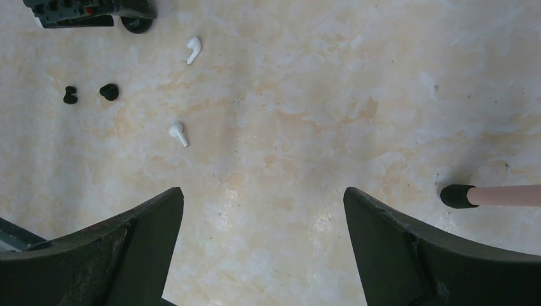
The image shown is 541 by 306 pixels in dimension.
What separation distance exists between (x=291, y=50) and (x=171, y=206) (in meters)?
0.22

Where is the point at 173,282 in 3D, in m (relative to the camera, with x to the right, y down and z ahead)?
(-0.125, 0.163, 0.352)

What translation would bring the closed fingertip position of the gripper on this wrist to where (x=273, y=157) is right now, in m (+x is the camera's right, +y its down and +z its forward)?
(0.007, -0.018, 0.148)

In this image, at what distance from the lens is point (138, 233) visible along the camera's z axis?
97 millimetres

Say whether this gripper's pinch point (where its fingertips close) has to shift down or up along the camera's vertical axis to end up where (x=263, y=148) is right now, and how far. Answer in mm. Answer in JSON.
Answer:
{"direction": "up", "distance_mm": 28}

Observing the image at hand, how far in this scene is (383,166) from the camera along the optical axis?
25.7 centimetres

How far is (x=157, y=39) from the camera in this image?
13.83 inches

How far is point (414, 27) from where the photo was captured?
244mm

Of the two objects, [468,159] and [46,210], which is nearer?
[468,159]

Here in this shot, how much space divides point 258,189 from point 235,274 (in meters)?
0.11

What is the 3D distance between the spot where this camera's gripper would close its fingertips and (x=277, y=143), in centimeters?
15.0

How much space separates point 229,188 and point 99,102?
24.0 centimetres

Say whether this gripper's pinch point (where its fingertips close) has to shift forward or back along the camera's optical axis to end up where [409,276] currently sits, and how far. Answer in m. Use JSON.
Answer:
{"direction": "back", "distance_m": 0.068}

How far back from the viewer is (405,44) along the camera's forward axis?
24.7 cm

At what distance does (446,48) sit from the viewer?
23.5cm

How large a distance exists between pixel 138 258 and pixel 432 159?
0.790 feet

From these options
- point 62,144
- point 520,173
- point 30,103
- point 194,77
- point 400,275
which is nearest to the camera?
point 400,275

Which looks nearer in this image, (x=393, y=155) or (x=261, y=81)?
(x=393, y=155)

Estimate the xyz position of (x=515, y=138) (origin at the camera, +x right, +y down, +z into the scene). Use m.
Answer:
(0.197, -0.014, 0.220)

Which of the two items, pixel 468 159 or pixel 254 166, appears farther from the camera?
pixel 254 166

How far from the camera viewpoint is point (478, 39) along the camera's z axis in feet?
0.74

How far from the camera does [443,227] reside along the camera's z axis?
24.0 cm

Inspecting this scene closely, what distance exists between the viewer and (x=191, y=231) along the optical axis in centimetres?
33.9

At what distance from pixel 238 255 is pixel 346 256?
12.0 centimetres

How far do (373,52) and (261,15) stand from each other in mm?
126

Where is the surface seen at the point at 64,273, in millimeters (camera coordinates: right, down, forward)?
(-47, 27, 62)

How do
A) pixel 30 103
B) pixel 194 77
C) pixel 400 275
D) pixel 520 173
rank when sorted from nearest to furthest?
1. pixel 400 275
2. pixel 520 173
3. pixel 194 77
4. pixel 30 103
